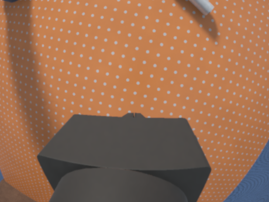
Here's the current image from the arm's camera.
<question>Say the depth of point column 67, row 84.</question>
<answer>approximately 0.203 m</answer>
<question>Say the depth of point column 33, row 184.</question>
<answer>approximately 0.300 m</answer>
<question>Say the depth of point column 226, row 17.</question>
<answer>approximately 0.156 m</answer>
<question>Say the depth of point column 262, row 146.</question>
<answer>approximately 0.215 m</answer>
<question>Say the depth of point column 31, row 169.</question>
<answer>approximately 0.278 m</answer>
